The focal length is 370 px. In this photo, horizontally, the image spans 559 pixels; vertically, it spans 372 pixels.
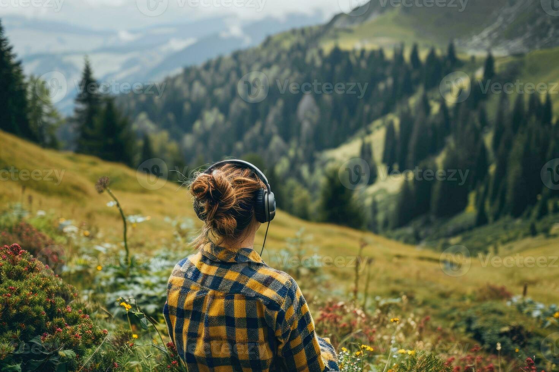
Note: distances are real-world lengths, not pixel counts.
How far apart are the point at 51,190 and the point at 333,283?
52.8ft

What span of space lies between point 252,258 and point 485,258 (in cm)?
7074

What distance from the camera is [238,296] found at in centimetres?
267

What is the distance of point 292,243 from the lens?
36.3 feet

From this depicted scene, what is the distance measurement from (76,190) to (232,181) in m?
21.8

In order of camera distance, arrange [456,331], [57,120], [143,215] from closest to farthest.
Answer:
[456,331] < [143,215] < [57,120]

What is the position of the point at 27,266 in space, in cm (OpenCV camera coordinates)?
(-245, 79, 362)

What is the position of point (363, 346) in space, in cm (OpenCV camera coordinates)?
(91, 174, 401)

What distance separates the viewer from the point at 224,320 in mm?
2717

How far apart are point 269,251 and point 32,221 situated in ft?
30.1

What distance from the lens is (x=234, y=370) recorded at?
2.85 m

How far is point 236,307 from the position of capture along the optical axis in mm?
2672

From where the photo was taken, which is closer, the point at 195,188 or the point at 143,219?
the point at 195,188

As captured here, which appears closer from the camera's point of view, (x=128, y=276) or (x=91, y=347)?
(x=91, y=347)

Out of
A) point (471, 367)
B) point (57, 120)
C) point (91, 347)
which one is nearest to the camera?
point (91, 347)

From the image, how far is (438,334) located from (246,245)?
21.1ft

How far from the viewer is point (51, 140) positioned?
172 ft

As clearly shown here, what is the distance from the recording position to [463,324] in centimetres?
1015

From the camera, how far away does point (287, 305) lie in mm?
2635

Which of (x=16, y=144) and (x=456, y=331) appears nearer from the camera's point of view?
(x=456, y=331)

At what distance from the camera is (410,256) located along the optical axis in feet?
106

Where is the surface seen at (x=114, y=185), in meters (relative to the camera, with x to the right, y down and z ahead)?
(-14.06, -0.08, 31.73)

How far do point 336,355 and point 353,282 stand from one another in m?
10.3
